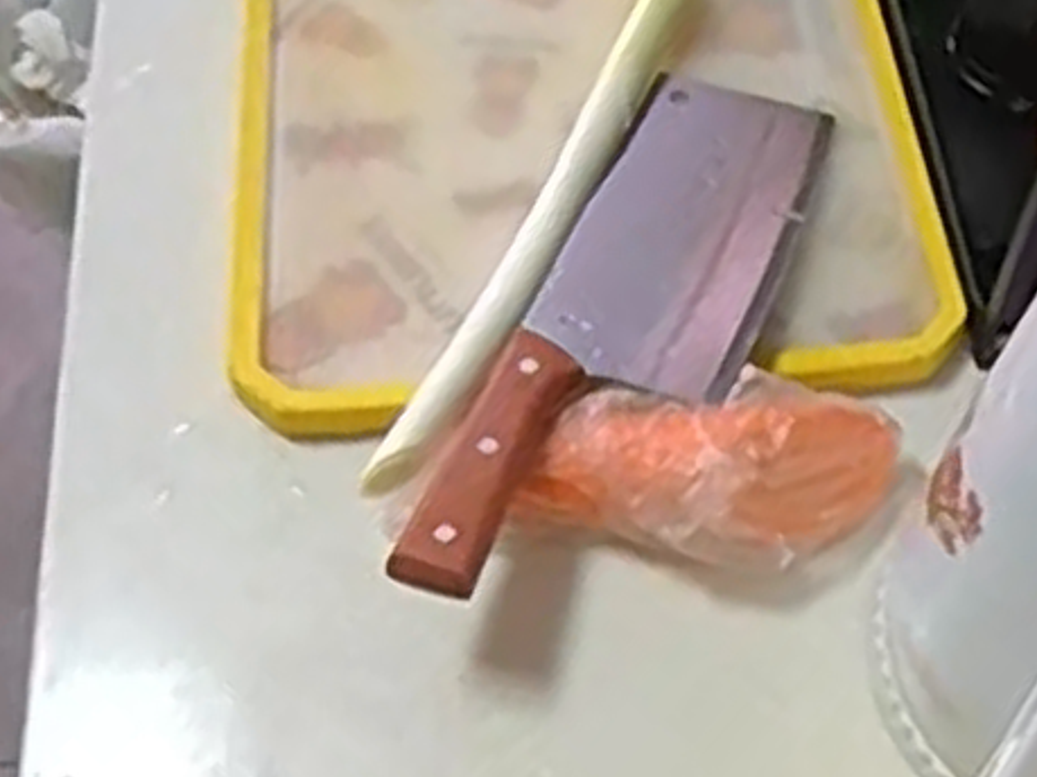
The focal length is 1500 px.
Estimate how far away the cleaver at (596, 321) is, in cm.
58.0
